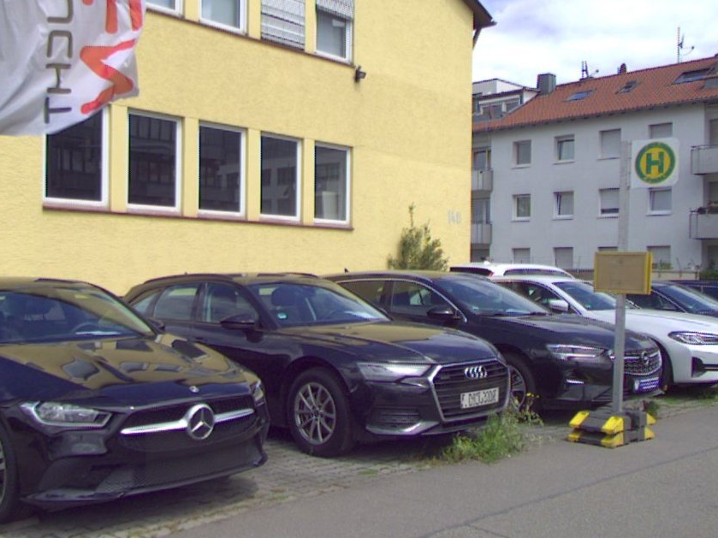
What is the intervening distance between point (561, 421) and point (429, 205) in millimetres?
12262

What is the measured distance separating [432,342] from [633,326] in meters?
3.13

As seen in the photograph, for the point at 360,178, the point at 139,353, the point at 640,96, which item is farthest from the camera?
the point at 640,96

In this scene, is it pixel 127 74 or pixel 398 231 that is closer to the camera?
pixel 127 74

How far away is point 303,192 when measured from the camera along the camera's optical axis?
17158mm

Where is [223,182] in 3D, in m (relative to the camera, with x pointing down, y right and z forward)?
(-2.07, -3.39, 21.03)

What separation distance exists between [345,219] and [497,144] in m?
29.7

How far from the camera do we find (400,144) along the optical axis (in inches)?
768

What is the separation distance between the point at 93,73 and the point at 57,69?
0.73ft

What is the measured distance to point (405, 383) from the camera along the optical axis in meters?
6.38

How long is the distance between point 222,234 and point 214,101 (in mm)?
2318

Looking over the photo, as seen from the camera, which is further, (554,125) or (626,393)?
(554,125)

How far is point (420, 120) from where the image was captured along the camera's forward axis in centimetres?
2009

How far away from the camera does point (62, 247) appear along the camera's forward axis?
1276 cm

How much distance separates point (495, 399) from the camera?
708 centimetres

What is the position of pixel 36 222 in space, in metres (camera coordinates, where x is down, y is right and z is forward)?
(-0.68, -4.90, 12.43)

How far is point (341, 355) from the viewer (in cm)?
657

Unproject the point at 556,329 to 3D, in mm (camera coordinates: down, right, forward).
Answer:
(573, 1887, 8539)

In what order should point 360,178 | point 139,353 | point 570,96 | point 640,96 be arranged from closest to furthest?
point 139,353
point 360,178
point 640,96
point 570,96

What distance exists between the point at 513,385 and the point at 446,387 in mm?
908

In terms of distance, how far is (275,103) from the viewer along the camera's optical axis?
1643cm

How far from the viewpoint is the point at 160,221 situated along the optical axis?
14.2m

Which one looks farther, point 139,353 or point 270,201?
point 270,201
